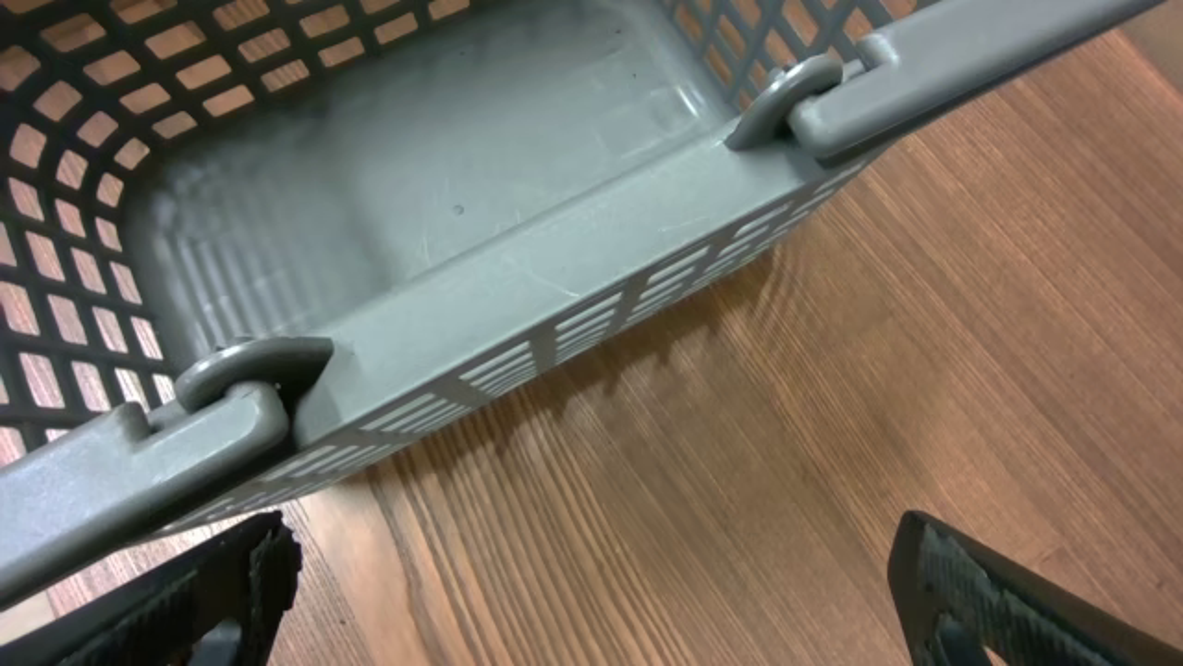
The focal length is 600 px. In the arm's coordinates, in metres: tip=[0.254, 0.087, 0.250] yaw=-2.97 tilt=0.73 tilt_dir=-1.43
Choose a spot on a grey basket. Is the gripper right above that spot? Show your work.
Grey basket: pixel (409, 187)
Spot straight below the gripper: (576, 512)
Gap right in the image ≈ -0.107 m
Gap up in the image ≈ 0.192 m
Image right, in the arm's axes = (cos(yaw), sin(yaw)) = (cos(-2.97), sin(-2.97)) = (-0.985, -0.171)
Image up, in the arm's axes = (-sin(yaw), cos(yaw)) = (0.171, -0.985)
Move = gap right * image right + gap up * image up = -0.107 * (-0.985, -0.171) + 0.192 * (0.171, -0.985) = (0.138, -0.171) m
Goal = tip + move = (0.254, 0.087) + (0.138, -0.171) = (0.392, -0.084) m
Length of the move = sqrt(0.138^2 + (-0.171)^2) = 0.220 m
Lined up (within 0.02 m)? 0.220 >= 0.02, so no
